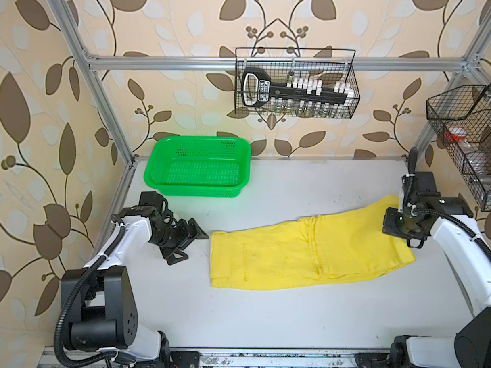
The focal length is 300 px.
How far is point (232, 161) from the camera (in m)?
1.22
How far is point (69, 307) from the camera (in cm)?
40.1
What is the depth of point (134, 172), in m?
1.20
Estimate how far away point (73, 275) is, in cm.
45.4
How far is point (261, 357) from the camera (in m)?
0.78
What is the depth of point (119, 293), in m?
0.44
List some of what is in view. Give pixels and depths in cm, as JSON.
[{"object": "green plastic basket", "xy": [179, 165], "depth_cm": 120.5}]
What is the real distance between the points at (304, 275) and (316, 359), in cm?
22.4
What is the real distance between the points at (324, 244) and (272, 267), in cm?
19.4
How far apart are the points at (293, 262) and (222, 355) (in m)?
0.33
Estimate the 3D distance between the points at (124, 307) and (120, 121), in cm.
86.1
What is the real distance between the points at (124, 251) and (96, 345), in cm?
14.5
